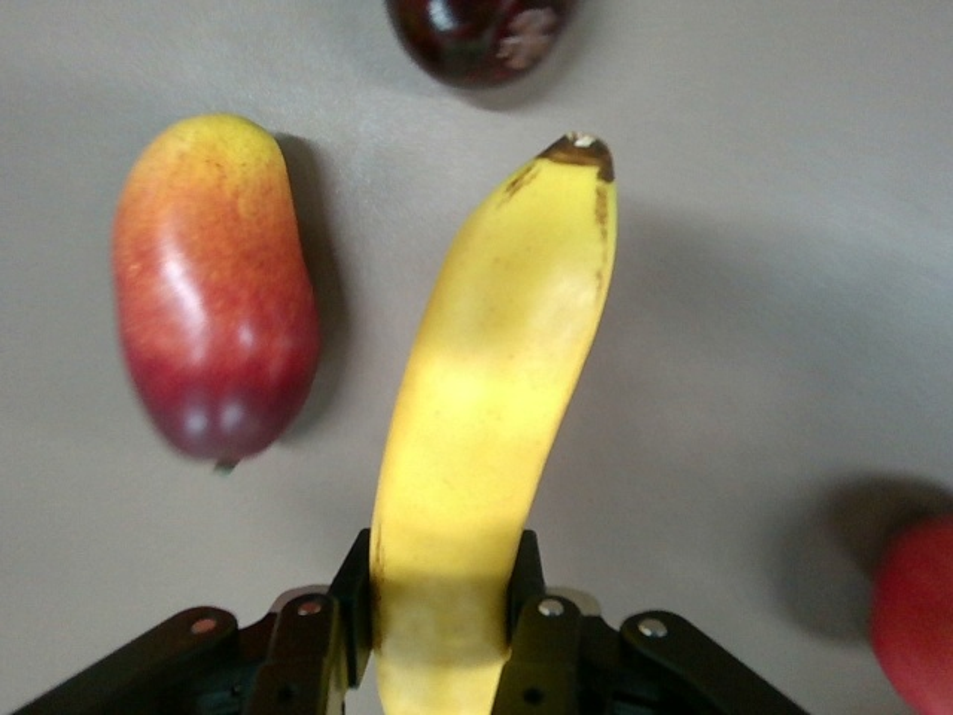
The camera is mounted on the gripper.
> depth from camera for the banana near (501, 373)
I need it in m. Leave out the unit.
0.112
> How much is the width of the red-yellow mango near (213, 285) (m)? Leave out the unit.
0.062
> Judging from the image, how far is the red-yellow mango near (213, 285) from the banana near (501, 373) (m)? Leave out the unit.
0.114
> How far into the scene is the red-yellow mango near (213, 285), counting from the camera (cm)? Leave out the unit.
18.0
